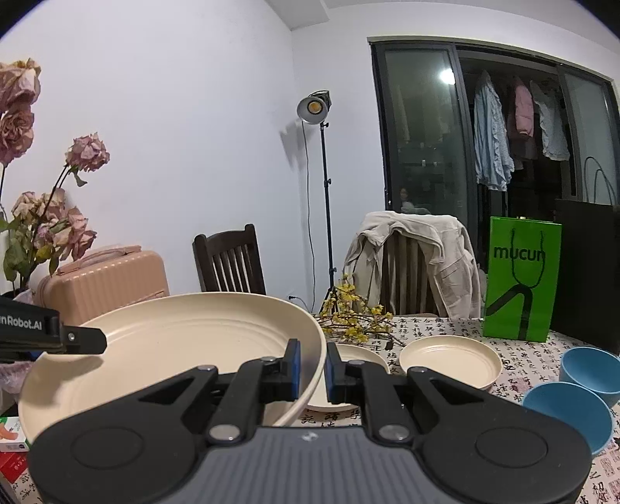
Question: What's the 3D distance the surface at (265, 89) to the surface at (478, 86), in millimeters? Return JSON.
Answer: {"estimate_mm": 2103}

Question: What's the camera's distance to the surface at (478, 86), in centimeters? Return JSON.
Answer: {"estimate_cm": 196.7}

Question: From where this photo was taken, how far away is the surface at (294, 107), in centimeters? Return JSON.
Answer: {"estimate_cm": 188.0}

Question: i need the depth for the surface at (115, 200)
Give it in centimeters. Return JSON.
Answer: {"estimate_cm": 65.1}

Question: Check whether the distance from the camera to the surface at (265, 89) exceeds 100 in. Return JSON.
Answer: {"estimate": false}

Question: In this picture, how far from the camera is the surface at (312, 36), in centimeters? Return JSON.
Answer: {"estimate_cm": 171.6}

